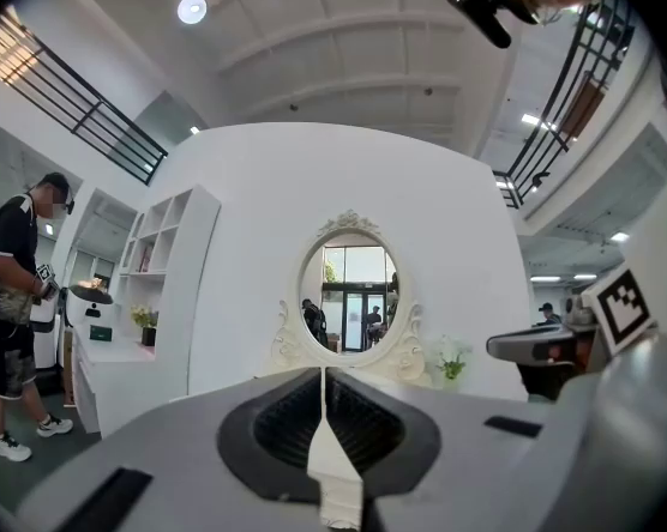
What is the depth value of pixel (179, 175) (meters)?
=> 1.693 meters
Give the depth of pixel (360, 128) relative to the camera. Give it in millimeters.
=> 1185 millimeters
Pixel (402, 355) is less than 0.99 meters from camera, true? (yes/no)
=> yes
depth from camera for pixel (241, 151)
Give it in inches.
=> 57.1 inches
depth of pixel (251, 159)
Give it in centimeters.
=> 134.9 centimeters
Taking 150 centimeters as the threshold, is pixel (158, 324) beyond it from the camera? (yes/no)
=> no
